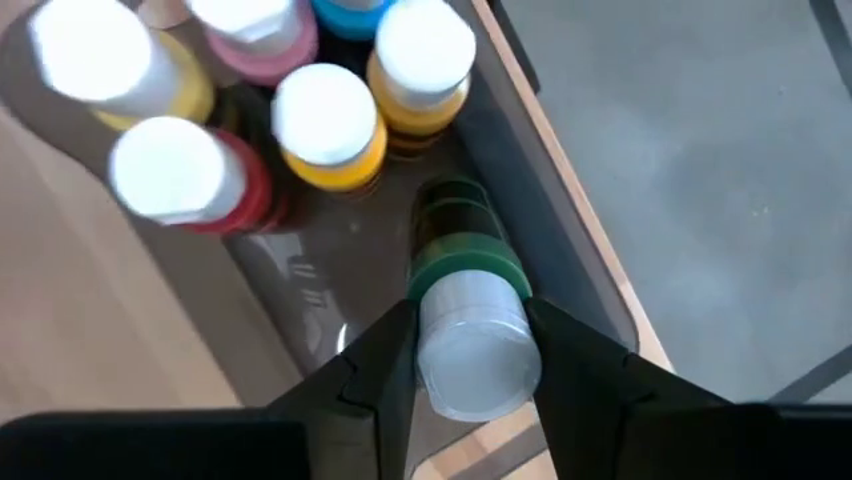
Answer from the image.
Edge to edge, the white cap at (x=477, y=351) spans two centimetres.
The depth of the white cap at (x=477, y=351) is nine centimetres.
